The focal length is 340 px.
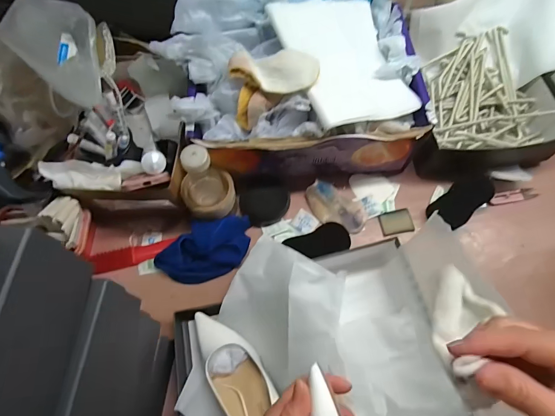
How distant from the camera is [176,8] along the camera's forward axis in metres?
0.583

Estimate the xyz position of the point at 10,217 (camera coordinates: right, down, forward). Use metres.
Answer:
(-0.475, 0.017, 0.606)

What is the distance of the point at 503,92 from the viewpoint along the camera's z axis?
0.680 meters

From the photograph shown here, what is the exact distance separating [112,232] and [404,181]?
1.997ft

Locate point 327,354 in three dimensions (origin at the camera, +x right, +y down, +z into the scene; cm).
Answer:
(6.5, 19.1, 44.3)

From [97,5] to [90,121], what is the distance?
0.788ft

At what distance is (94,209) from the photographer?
600mm

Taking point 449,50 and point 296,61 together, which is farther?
point 449,50

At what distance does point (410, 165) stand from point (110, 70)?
60.6 cm

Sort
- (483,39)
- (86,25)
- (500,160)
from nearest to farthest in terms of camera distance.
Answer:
(86,25) → (500,160) → (483,39)

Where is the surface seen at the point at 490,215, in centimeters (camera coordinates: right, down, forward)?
(40.4, 1.5, 64.5)

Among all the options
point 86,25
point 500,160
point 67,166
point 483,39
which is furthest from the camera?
point 483,39

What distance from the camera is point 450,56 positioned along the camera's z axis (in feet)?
2.355

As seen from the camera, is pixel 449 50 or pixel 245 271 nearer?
pixel 245 271

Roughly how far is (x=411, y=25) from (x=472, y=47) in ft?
0.454

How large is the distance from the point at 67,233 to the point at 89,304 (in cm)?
30.5

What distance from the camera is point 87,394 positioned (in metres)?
0.297

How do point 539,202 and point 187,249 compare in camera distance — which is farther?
point 539,202

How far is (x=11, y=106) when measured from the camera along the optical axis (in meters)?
0.534

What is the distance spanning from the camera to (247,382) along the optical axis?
0.499 metres

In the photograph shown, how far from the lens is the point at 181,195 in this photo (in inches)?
22.91

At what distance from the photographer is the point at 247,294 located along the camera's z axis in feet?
1.770

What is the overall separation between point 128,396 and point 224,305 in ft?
0.635
